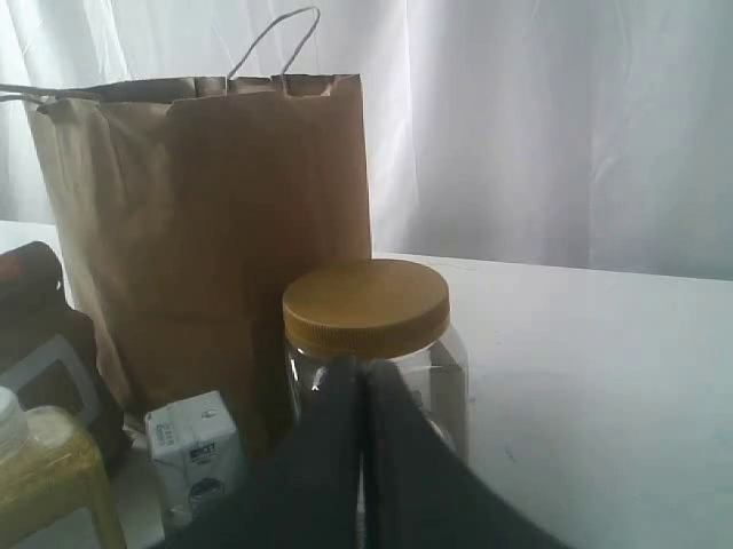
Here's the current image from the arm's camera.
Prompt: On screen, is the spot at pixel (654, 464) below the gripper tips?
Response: Yes.

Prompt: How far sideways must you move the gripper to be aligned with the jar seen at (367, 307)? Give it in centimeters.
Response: 0.4 cm right, roughly.

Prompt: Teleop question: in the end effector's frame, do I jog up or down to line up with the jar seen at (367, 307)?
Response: Move the gripper down.

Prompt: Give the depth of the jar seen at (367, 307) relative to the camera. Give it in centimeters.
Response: Estimated at 29.8 cm.

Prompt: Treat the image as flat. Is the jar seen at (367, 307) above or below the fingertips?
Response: The jar seen at (367, 307) appears above the fingertips in the image.

